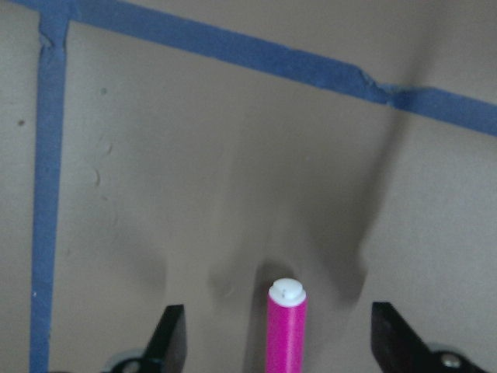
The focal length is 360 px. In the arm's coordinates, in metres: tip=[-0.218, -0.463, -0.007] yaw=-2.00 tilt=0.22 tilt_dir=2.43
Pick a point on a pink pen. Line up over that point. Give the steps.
Pink pen: at (287, 298)
Spot straight below the gripper: (276, 316)
Gap right in the picture ≈ 0.004 m
Gap up in the picture ≈ 0.016 m
Picture right, in the arm's axes = (cos(yaw), sin(yaw)) = (cos(-2.00), sin(-2.00)) = (-0.416, -0.909)
Picture up, in the arm's axes = (-sin(yaw), cos(yaw)) = (0.909, -0.416)
Move = gap right × picture right + gap up × picture up = 0.004 × (-0.416, -0.909) + 0.016 × (0.909, -0.416) = (0.013, -0.010) m
Goal = tip + move = (-0.218, -0.463) + (0.013, -0.010) = (-0.205, -0.473) m
Length of the move = √(0.013² + (-0.010)²) = 0.016 m
Already lined up (within 0.02 m)? 0.016 < 0.02, so yes
